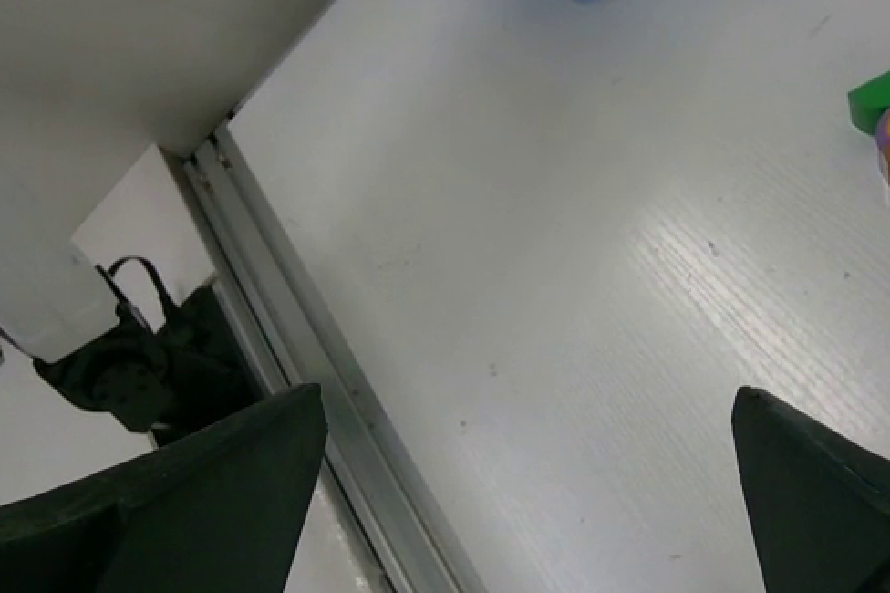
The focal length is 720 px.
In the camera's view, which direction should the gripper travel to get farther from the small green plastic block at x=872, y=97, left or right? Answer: left
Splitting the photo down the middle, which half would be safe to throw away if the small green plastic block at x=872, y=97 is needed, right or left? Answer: left
